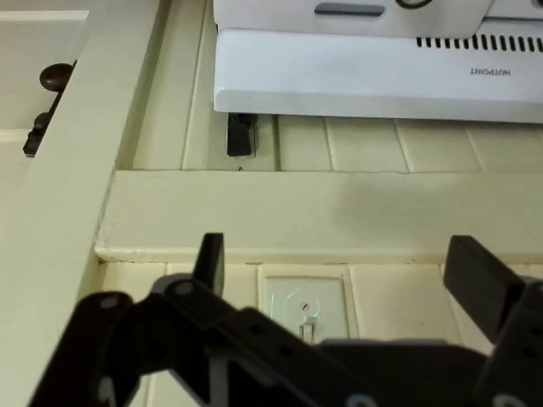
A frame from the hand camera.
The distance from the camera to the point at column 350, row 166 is 47cm.
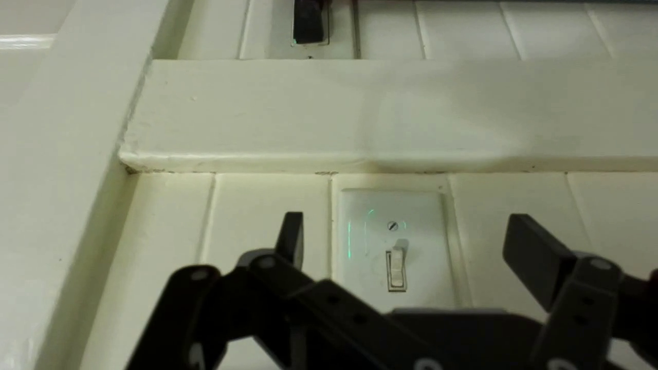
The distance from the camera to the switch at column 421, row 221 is 25cm.
